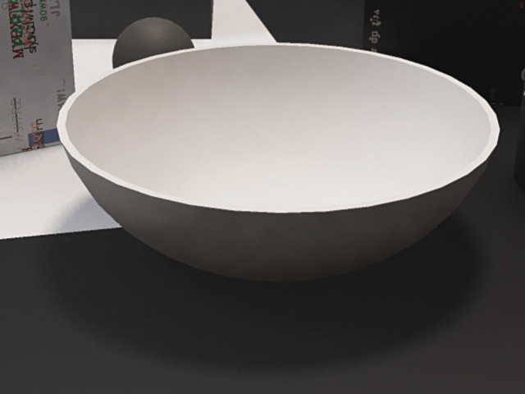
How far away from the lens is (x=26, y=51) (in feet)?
1.63

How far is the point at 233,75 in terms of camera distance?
497mm

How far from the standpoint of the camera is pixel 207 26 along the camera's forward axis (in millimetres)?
663

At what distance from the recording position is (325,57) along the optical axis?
1.625 ft

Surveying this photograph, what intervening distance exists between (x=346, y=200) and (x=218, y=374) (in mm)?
127

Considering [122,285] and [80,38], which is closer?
[122,285]

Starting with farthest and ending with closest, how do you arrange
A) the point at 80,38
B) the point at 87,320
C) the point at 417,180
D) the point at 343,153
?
the point at 80,38, the point at 343,153, the point at 417,180, the point at 87,320

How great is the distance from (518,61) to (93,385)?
11.96 inches

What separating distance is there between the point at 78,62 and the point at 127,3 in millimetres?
53

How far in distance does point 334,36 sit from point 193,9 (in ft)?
0.28

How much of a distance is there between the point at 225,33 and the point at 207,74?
0.620 feet

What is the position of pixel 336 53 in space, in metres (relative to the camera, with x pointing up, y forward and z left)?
(0.063, 0.494, -0.033)

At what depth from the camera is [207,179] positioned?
18.83 inches

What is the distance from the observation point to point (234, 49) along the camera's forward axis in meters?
0.50

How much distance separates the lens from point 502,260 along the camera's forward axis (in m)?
0.43

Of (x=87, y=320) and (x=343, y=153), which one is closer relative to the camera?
(x=87, y=320)

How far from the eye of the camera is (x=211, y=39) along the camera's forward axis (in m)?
0.67

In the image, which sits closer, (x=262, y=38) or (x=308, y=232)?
(x=308, y=232)

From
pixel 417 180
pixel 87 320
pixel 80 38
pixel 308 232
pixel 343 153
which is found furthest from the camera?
pixel 80 38

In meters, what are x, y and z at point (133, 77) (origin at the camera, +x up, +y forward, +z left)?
(0.050, 0.473, 0.055)

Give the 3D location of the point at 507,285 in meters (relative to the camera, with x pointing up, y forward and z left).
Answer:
(-0.033, 0.415, -0.091)

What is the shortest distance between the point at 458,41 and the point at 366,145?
11.3cm

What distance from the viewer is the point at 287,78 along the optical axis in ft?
1.64
